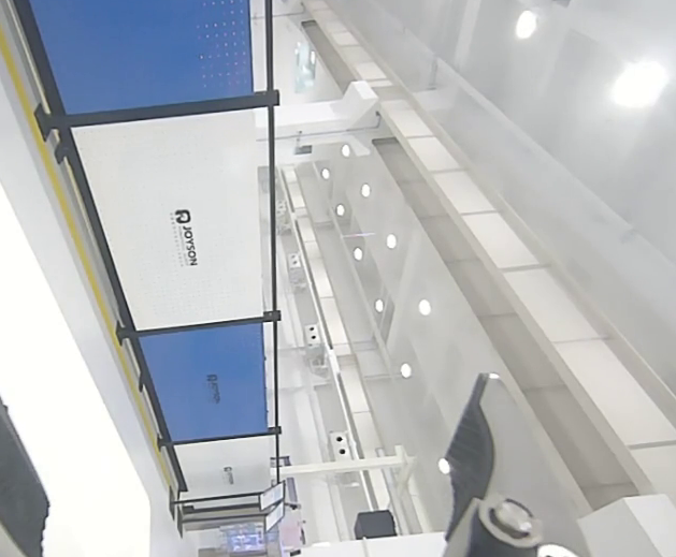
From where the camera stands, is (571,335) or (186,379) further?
(571,335)

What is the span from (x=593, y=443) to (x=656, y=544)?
3.157ft

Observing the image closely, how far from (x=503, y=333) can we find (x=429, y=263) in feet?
3.913

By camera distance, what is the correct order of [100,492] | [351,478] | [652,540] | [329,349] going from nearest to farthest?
[100,492] < [652,540] < [351,478] < [329,349]

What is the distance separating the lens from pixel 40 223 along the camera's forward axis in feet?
6.291

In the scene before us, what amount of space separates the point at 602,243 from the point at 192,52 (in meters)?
2.864

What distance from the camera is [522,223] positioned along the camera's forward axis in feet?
14.057

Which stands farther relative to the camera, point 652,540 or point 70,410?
point 652,540

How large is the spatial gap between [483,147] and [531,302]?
1506 millimetres

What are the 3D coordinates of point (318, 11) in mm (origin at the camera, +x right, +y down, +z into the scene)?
(-306, -3303, 6725)

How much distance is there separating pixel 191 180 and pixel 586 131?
8.902 ft

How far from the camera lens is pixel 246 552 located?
404.3 cm

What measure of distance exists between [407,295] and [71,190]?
414.2 cm

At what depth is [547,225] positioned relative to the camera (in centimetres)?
407.1

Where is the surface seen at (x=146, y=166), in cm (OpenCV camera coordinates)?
(-86.1, -50.9, 216.9)

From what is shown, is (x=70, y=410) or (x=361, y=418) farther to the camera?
(x=361, y=418)

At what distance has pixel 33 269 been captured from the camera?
49.5 centimetres

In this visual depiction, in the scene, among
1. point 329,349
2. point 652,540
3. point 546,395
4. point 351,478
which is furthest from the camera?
point 329,349

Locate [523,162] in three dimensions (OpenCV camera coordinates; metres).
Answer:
(1.356, -0.846, 4.270)

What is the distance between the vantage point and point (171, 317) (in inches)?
105.44

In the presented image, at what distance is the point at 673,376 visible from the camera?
3263 mm

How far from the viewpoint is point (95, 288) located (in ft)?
7.955

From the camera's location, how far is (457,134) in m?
5.002
